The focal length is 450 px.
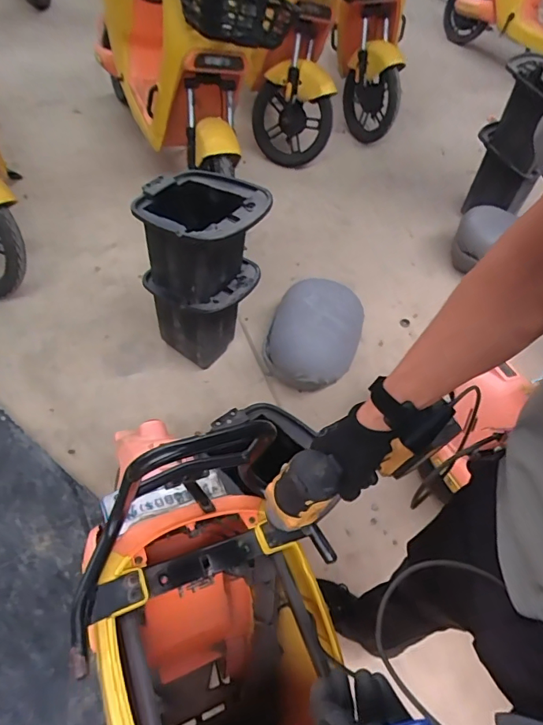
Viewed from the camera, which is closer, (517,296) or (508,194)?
(517,296)

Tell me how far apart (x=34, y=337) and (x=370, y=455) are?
4.449 feet

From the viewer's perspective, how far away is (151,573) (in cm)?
54.5

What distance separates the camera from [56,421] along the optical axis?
130.9 cm

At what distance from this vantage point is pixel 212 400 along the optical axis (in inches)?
56.24

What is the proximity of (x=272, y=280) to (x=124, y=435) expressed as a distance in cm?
93.5

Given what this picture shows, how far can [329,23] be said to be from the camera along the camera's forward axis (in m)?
1.69

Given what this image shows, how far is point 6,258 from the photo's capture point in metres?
1.55

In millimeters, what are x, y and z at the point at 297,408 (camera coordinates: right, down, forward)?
(85, 148, 1441)

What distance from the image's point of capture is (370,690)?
15.13 inches

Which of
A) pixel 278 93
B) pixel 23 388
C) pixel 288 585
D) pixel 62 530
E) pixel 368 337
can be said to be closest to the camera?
pixel 288 585

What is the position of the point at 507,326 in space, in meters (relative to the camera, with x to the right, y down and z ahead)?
(0.213, -0.033, 0.404)

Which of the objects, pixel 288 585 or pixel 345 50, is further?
pixel 345 50

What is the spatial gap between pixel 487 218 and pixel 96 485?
1.68 metres

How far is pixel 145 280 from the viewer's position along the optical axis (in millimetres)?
1291

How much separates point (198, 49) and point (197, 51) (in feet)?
0.04

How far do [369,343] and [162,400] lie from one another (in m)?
0.75

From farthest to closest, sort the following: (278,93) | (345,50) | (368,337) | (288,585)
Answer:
(278,93), (345,50), (368,337), (288,585)

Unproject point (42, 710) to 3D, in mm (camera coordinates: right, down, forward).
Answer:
(-475, 721, 927)

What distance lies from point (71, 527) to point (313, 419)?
0.75m

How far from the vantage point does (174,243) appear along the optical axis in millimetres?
1015

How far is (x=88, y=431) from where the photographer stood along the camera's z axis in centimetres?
130.7

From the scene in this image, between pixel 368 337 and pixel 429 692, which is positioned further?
pixel 368 337
